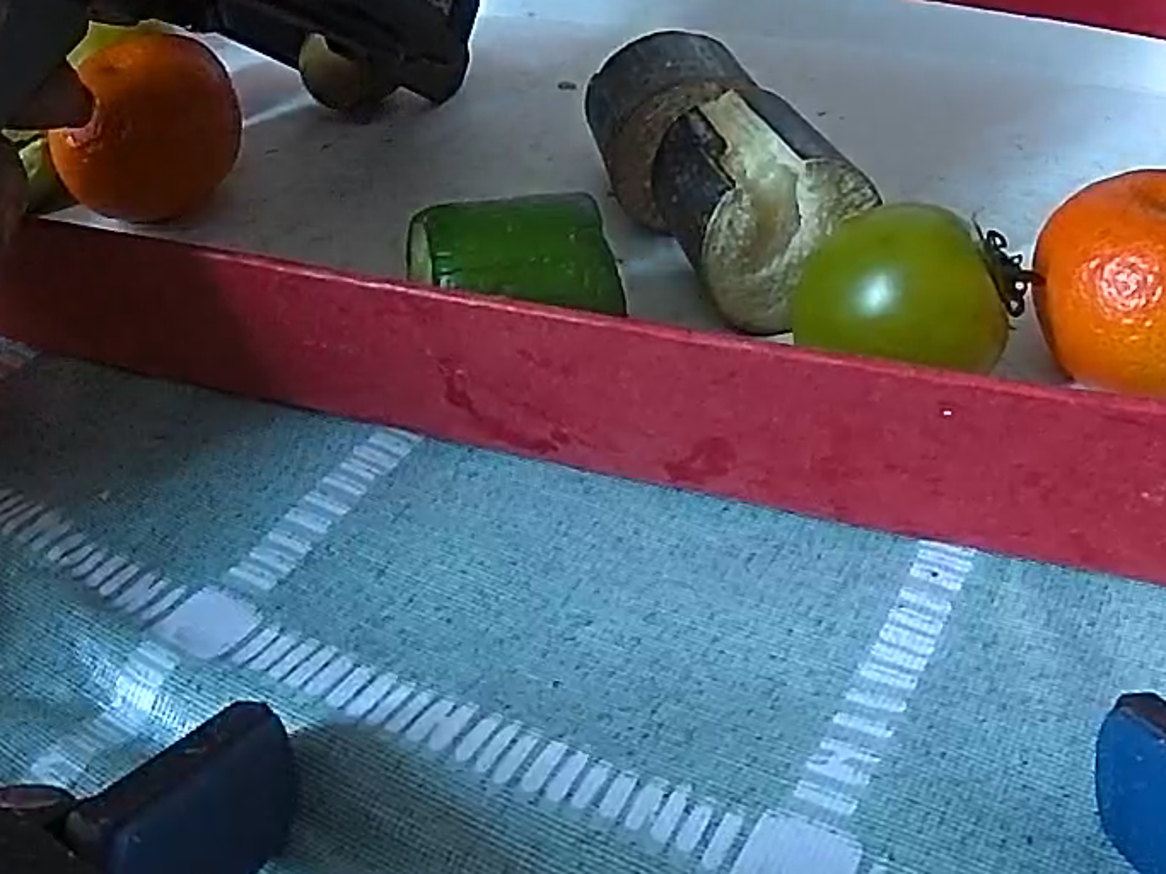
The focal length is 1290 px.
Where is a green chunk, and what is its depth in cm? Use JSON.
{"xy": [542, 243], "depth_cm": 19.6}
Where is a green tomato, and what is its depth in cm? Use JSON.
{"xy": [902, 282], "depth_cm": 19.4}
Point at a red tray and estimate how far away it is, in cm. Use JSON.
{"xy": [1026, 74], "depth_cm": 31.5}
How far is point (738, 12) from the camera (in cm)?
33.3
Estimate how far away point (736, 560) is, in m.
0.19
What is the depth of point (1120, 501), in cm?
17.0
